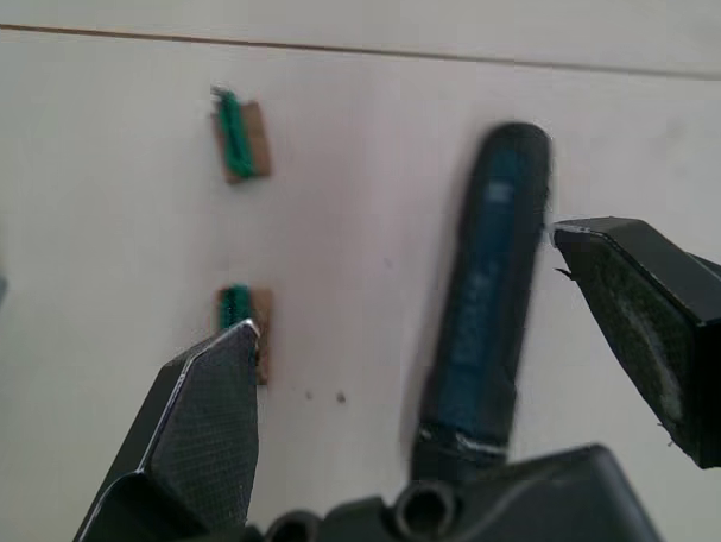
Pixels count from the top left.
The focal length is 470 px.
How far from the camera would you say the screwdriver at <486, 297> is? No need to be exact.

8 inches

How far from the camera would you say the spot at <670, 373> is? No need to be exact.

3 inches

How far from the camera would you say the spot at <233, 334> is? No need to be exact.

4 inches

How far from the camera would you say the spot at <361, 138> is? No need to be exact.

9 inches

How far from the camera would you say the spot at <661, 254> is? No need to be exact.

3 inches

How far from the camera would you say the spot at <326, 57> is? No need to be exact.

9 inches

